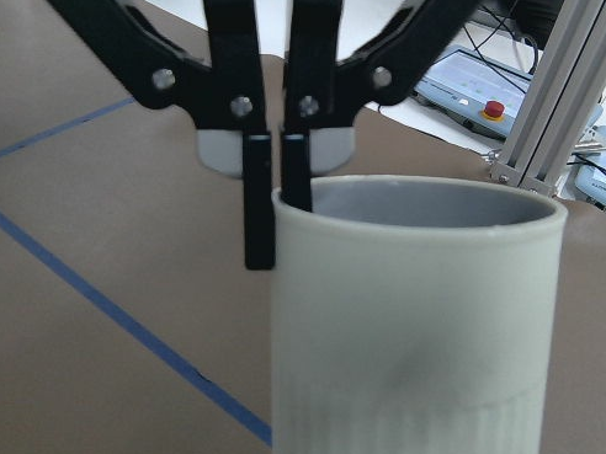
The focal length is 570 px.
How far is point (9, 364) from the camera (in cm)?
36.4
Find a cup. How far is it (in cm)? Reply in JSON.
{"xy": [416, 282], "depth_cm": 13.4}
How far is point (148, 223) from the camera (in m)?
0.486
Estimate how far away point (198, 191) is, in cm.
52.9
